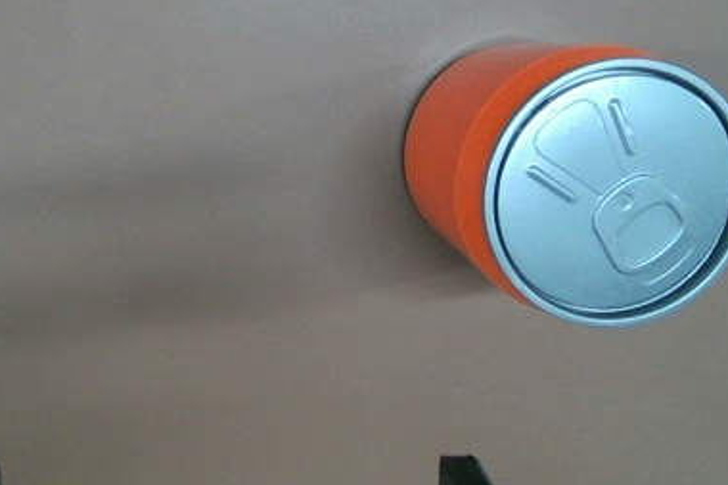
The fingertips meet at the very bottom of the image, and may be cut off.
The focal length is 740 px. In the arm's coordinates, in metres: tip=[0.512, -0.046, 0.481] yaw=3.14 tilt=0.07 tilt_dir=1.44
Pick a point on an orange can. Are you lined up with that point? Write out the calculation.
Orange can: pixel (587, 171)
Spot straight below the gripper: (258, 162)
Offset right in the image: about 0.200 m
Offset up in the image: about 0.019 m
Image right, in the arm's axes = (cos(yaw), sin(yaw)) = (cos(3.14), sin(3.14)) = (-1.000, 0.002)
Image up, in the arm's axes = (-sin(yaw), cos(yaw)) = (-0.002, -1.000)
Move = offset right * image right + offset up * image up = 0.200 * (-1.000, 0.002) + 0.019 * (-0.002, -1.000) = (-0.200, -0.019) m
Target = tip + move = (0.512, -0.046) + (-0.200, -0.019) = (0.312, -0.065) m
Distance to move = sqrt((-0.200)^2 + (-0.019)^2) = 0.201 m
Lined up (within 0.02 m)? 0.201 >= 0.02, so no
